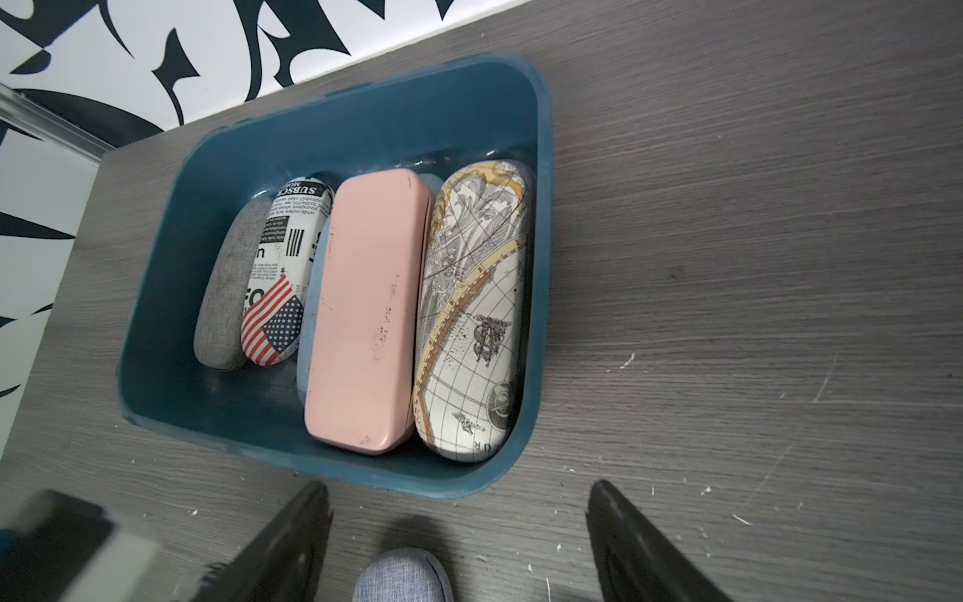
Prompt: If a crop mistakenly cut the flag out of the photo, which half was kept, left or right?
Response: right

Prompt: Which direction of camera yaw, left or right, would take the flag farther from the middle of the image?
Response: right

